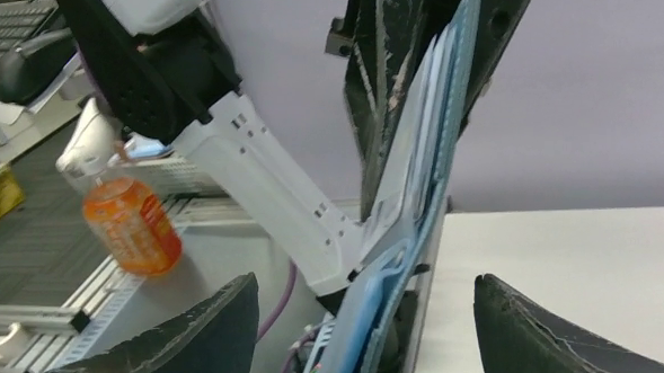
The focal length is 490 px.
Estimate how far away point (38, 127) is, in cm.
395.5
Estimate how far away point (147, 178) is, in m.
0.925
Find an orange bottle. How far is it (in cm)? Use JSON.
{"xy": [125, 215], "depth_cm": 70.4}
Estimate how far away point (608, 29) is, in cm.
57.4
